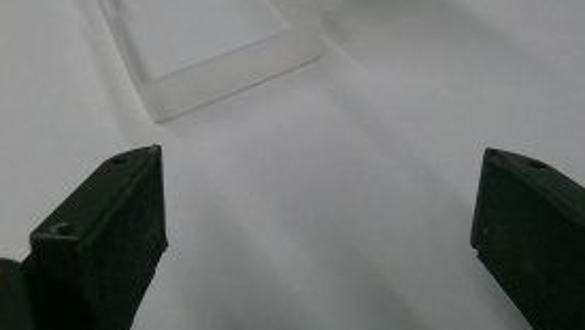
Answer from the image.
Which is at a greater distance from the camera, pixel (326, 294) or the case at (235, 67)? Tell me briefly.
The case at (235, 67) is deeper.
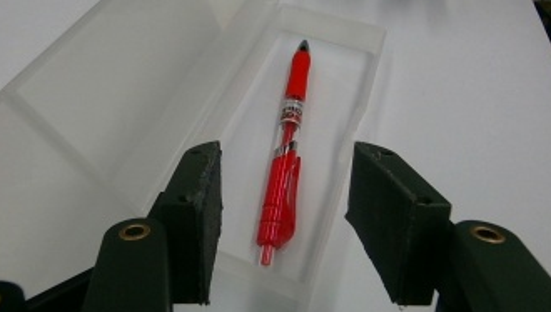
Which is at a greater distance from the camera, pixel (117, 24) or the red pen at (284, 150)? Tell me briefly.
The red pen at (284, 150) is deeper.
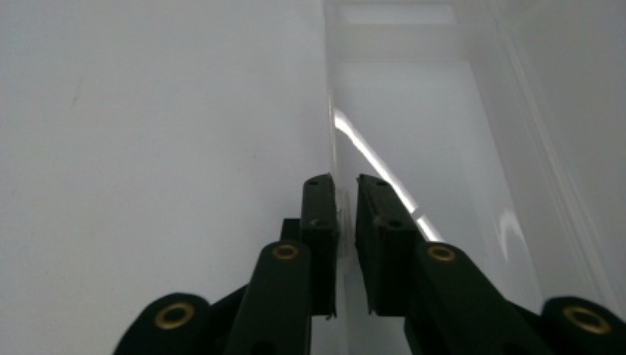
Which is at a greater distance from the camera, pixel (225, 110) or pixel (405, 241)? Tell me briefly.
Pixel (225, 110) is deeper.
